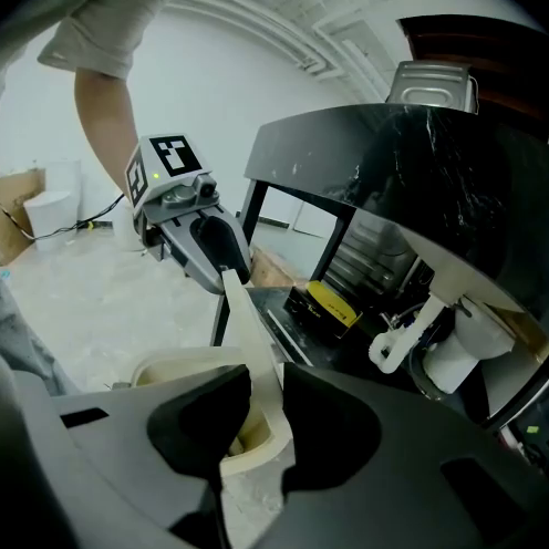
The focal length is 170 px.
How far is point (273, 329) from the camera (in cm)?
47.6
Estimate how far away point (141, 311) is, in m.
0.763
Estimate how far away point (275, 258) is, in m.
1.166
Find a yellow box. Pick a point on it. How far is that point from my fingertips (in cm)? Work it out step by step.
Where the fingertips would meet: pixel (255, 362), depth ≈ 10.7 cm
Yellow box: pixel (334, 308), depth ≈ 57.7 cm
Ahead = object depth − fingertip depth = 57.7 − 10.7 = 47.0 cm
Right of the fingertips ≈ 25.5 cm
Down from the fingertips ≈ 3.5 cm
Straight-line distance = √(ahead² + right² + down²) = √(47.0² + 25.5² + 3.5²) = 53.6 cm
